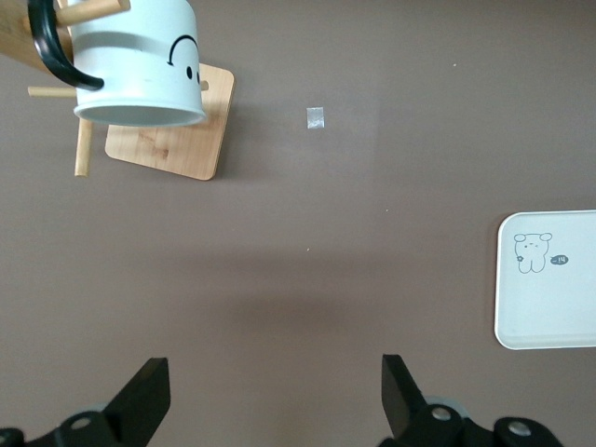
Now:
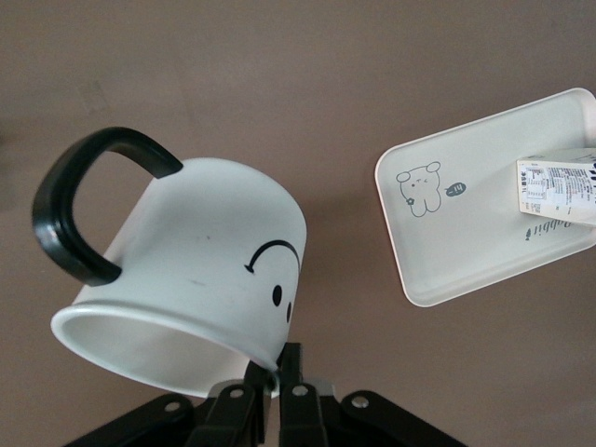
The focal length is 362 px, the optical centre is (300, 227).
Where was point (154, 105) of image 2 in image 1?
[353, 135]
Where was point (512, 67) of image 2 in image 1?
out of view
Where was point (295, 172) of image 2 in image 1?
[438, 211]
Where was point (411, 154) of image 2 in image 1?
[531, 221]
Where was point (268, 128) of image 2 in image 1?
[429, 173]
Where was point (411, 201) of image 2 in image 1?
[520, 258]
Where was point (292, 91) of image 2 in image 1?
[455, 151]
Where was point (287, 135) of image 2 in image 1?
[441, 182]
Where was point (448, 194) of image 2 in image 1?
[552, 261]
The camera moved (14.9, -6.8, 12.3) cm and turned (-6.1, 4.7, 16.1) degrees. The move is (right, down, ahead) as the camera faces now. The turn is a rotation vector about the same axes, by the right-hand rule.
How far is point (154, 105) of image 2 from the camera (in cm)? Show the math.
Same point in image 1: (353, 135)
Lens distortion: small
Corrected for the turn = (353, 135) rotated by (6.1, -4.7, -16.1) degrees = (291, 86)
Disparity in x = 291 - 154 = 137 px
Pixels from centre = 291 - 300 = -9 px
Depth = (focal length * move right - pixels from centre * move ahead) / disparity = (362 * 14.9 - (-9) * 12.3) / 137 = (5393.8 - (-110.7)) / 137 = 5504.5 / 137 = 40.2 cm
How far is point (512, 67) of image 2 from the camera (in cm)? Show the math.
Same point in image 1: out of view, so can't triangulate
Estimated depth ≈ 44.2 cm
